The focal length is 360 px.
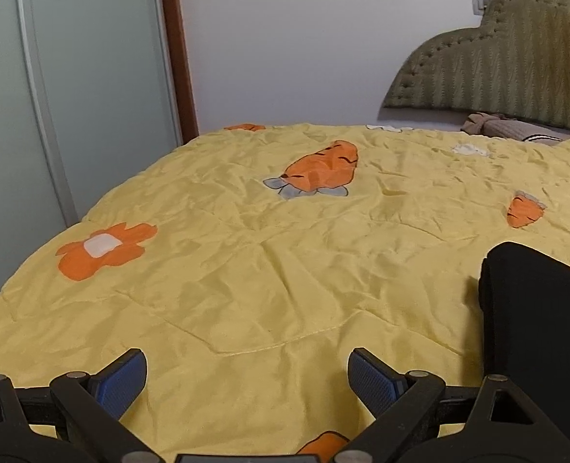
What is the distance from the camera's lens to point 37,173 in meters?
0.621

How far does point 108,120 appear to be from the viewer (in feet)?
2.999

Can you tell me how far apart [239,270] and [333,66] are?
1202mm

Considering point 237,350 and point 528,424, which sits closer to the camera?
point 528,424

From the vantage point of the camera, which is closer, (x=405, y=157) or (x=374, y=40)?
(x=405, y=157)

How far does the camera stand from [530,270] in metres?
0.197

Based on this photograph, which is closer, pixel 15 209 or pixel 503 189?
pixel 503 189

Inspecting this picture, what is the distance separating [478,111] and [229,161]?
1127mm

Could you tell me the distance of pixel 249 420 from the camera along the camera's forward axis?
15.2cm

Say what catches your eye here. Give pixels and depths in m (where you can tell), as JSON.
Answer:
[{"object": "black pants", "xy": [562, 332]}, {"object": "padded headboard", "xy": [543, 56]}, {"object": "yellow bedspread", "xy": [276, 245], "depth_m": 0.294}]

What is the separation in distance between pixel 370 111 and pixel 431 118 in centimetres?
24.1

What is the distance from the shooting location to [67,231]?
0.327 meters

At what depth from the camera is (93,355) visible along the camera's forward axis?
0.183 m

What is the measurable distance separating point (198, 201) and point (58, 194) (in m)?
0.505

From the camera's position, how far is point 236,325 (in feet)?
0.693

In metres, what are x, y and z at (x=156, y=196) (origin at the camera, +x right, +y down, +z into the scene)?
(-0.148, -0.043, 0.401)

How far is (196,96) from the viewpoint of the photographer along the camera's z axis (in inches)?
54.04

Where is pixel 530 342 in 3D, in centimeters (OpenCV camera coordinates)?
(13.3, 5.4, 15.5)
